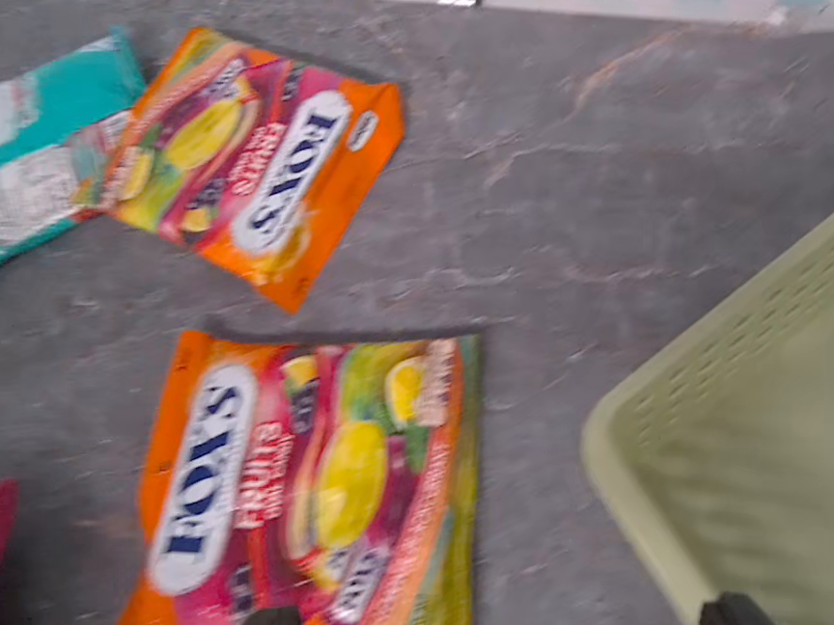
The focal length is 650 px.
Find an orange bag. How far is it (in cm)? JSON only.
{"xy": [254, 149], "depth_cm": 37.3}
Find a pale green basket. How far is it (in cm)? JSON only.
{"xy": [788, 483], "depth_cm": 26.2}
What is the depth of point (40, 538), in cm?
32.2
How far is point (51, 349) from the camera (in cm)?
36.7
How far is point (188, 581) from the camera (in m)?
0.286
